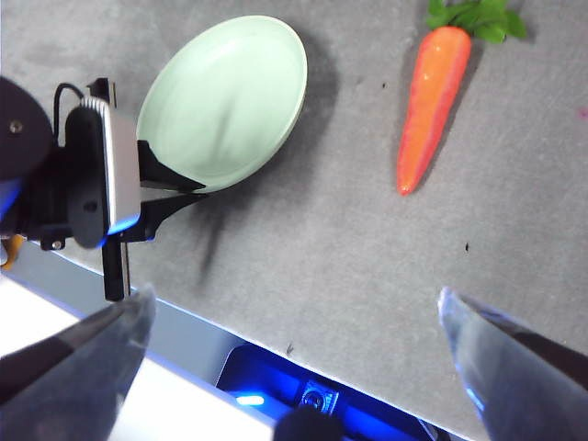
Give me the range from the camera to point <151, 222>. approx. 311 millimetres
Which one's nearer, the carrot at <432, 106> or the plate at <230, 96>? the carrot
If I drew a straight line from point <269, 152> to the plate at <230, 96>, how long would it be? approx. 117 millimetres
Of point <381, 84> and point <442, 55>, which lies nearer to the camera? point <442, 55>
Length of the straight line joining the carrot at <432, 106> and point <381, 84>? approx. 69 millimetres
